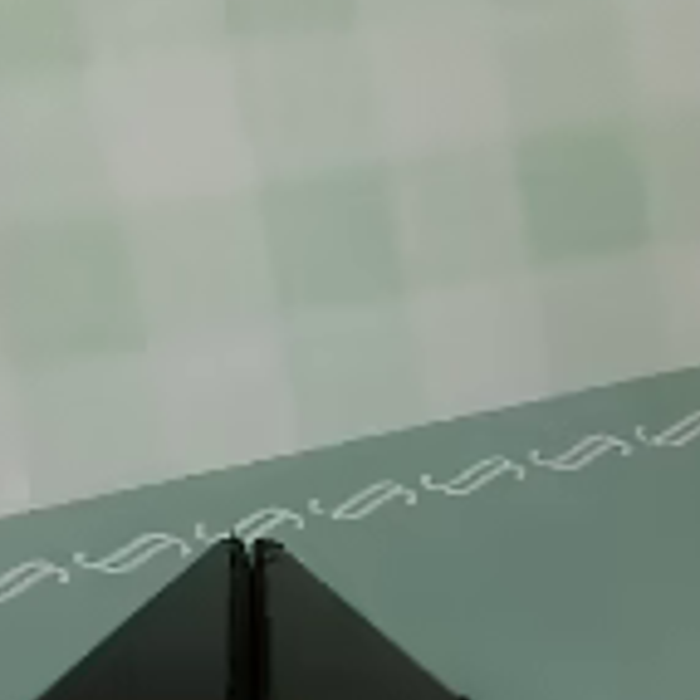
Determine whether the point at <301, 467> is located at a distance greater than 800 millimetres from the camera. True or false?
Answer:
false
Tell me the distance from the viewpoint to the point at <408, 80>.
Answer:
The point at <408, 80> sits 353 millimetres from the camera.
what is distance of the point at <506, 134> to the camera
Answer:
Seen from the camera, the point at <506, 134> lies at a depth of 361 millimetres.
